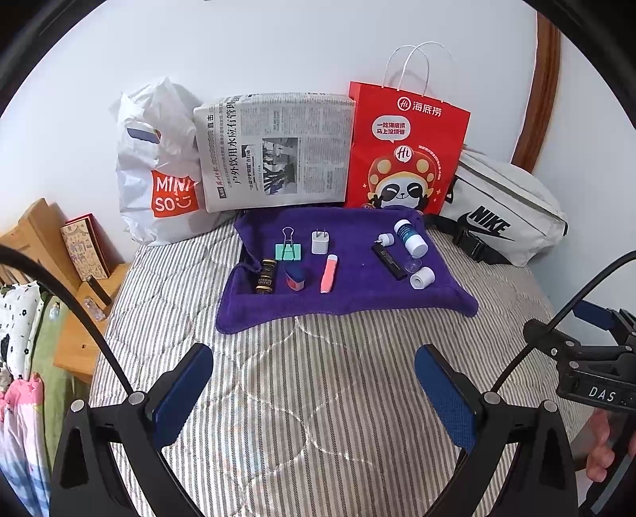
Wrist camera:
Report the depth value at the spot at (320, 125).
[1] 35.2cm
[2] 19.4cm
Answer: [1]
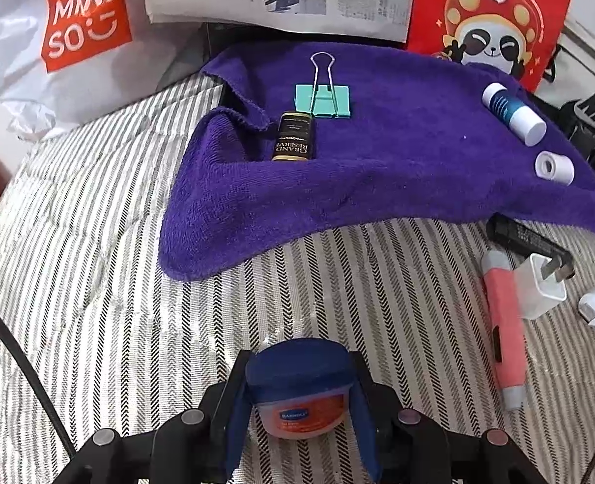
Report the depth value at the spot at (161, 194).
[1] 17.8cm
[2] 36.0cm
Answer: [1]
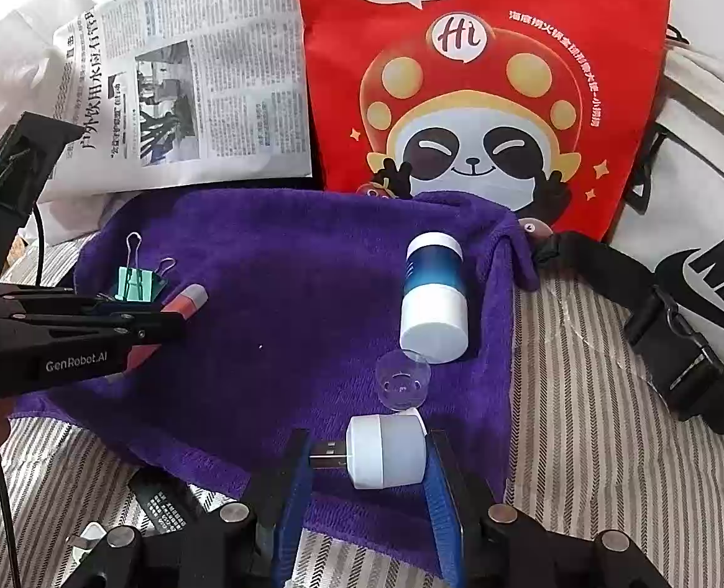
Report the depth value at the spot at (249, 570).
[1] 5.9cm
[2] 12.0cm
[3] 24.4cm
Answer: [1]
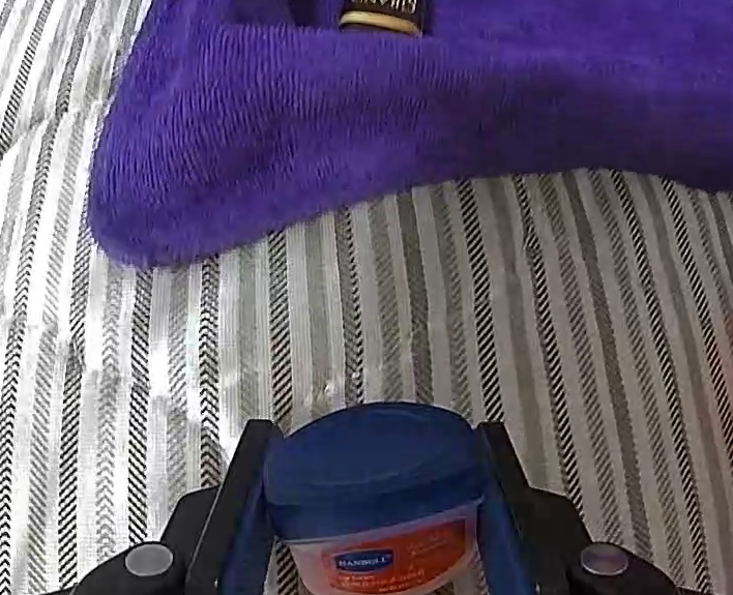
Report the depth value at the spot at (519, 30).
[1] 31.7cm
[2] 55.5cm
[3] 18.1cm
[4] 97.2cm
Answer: [3]
